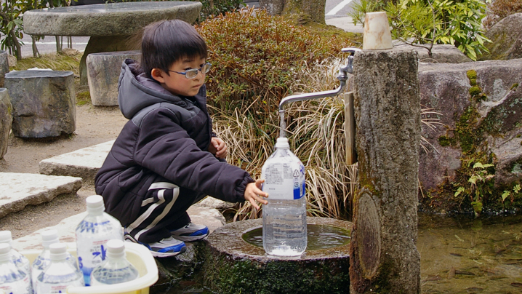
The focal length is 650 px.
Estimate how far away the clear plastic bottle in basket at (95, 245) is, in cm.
200.6
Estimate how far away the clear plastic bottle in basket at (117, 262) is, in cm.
181.1
